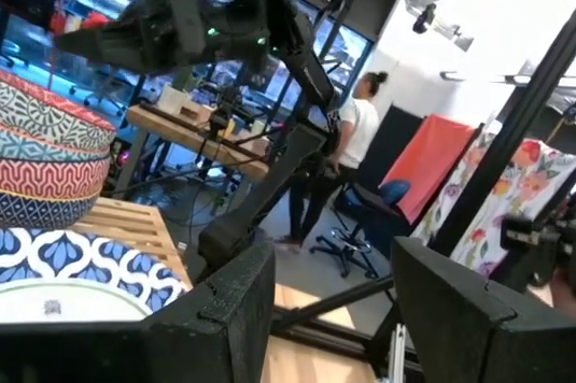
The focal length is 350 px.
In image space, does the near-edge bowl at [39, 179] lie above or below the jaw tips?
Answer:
In the picture, the near-edge bowl at [39, 179] is above the jaw tips.
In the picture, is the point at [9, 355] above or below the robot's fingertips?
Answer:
In the picture, the point at [9, 355] is below the robot's fingertips.
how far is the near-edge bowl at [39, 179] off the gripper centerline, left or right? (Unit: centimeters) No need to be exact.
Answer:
Approximately 25 centimeters left.
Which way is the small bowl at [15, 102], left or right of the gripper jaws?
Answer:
Should be left.
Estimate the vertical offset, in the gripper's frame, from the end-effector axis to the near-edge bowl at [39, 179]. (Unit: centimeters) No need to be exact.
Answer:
The gripper should go 4 centimeters down.
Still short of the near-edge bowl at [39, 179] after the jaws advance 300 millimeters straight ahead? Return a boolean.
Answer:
False
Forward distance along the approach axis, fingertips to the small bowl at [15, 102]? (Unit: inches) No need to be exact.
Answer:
Around 8 inches forward.
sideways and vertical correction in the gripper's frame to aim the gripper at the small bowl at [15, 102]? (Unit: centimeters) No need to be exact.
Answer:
Go 26 centimeters left and 3 centimeters up.
